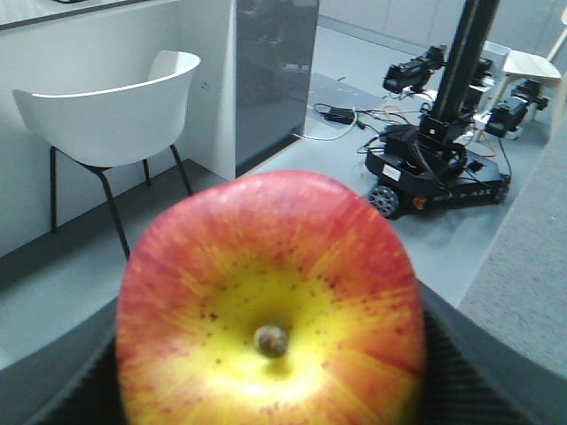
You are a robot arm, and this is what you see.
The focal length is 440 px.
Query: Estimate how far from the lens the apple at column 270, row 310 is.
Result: Its depth is about 8.8 centimeters.
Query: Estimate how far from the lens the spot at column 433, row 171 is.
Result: Its depth is about 195.3 centimeters.
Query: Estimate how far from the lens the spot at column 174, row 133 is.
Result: Its depth is about 150.9 centimeters.
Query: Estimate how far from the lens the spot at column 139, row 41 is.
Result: Its depth is about 175.7 centimeters.
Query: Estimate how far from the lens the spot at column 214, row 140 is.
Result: Its depth is about 211.0 centimeters.
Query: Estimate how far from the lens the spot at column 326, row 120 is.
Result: Its depth is about 274.6 centimeters.
